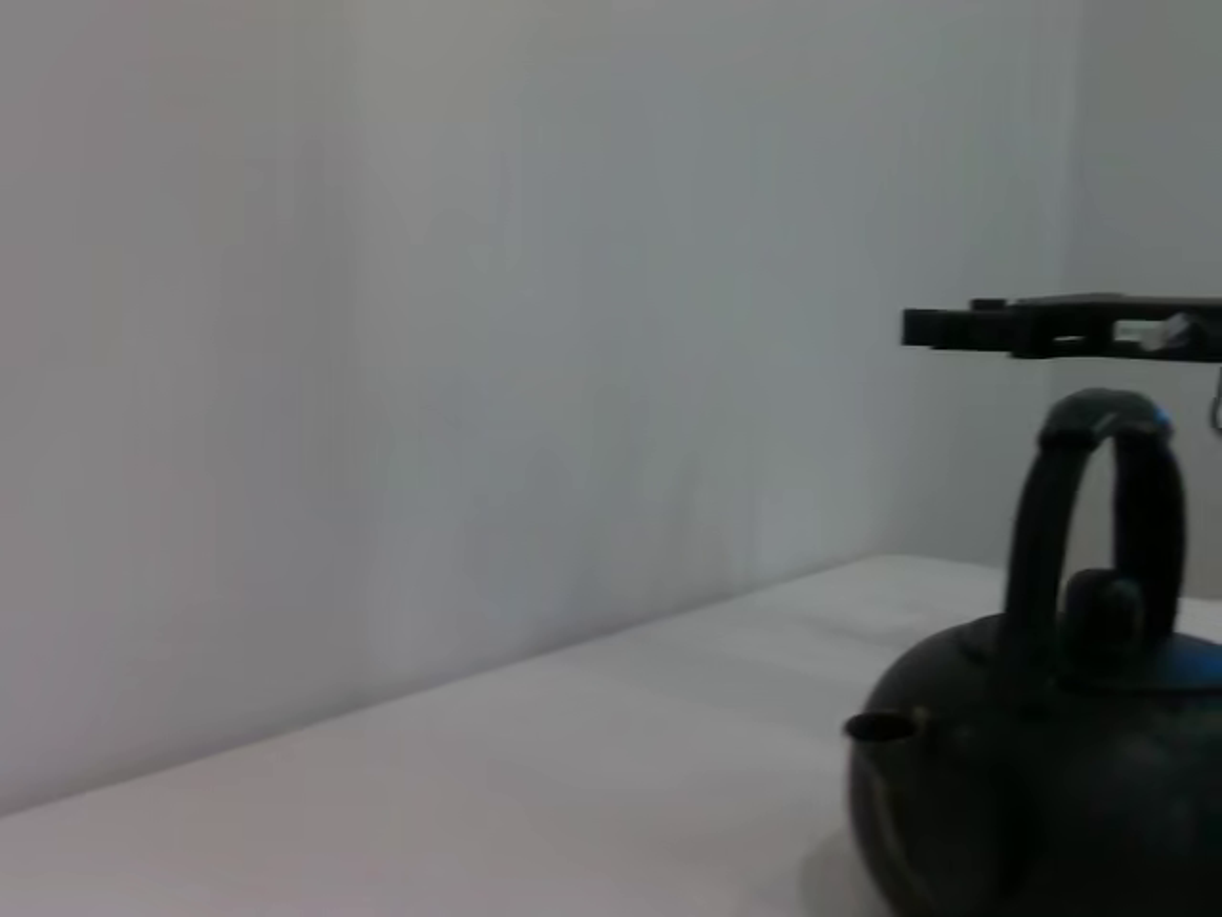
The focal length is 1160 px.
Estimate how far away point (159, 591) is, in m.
0.460
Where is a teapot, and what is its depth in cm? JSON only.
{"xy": [1041, 765], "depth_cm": 29.1}
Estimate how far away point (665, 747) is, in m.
0.491
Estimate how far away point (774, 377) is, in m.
0.717
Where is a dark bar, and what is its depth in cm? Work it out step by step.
Location: (1060, 329)
Edge pixels: (1061, 356), (1062, 297)
Apparent span = √((1062 − 1061)² + (356 − 297)²) = 59 px
Physical span ≈ 2.2 cm
Distance = focal length × physical span / apparent span = 1160 × 2.2 / 59 = 43.3 cm
